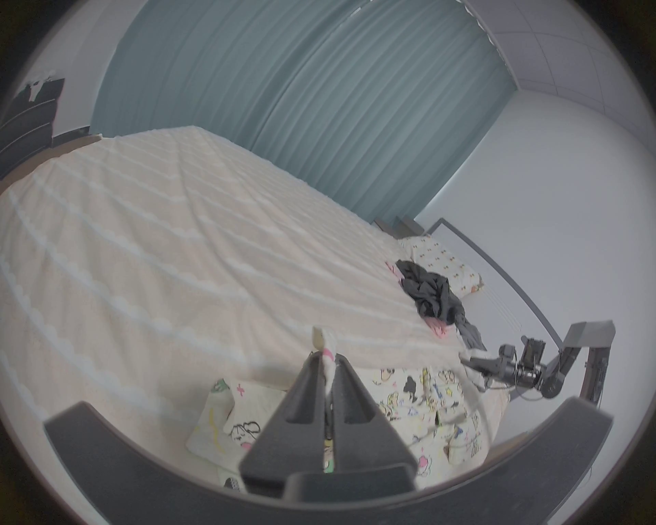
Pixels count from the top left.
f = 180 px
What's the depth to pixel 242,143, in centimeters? 107.3
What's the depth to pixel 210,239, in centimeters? 26.5
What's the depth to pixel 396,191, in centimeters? 157.6
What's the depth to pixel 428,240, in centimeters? 139.3
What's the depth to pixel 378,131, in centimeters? 117.3
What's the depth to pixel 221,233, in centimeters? 29.5
